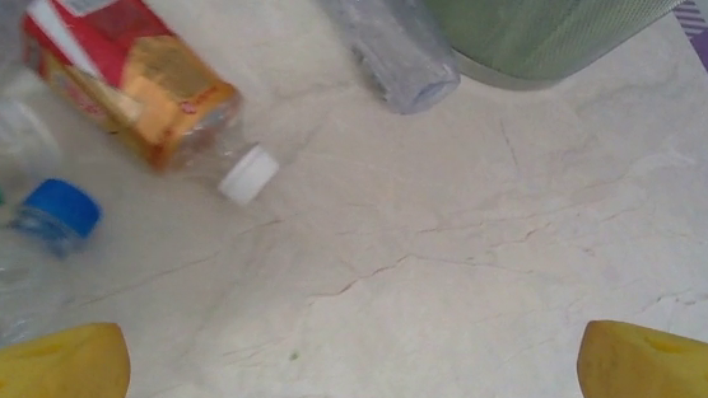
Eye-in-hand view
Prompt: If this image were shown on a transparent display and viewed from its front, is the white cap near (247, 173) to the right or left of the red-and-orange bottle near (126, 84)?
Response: right

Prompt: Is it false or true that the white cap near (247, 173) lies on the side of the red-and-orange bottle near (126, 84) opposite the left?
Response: true

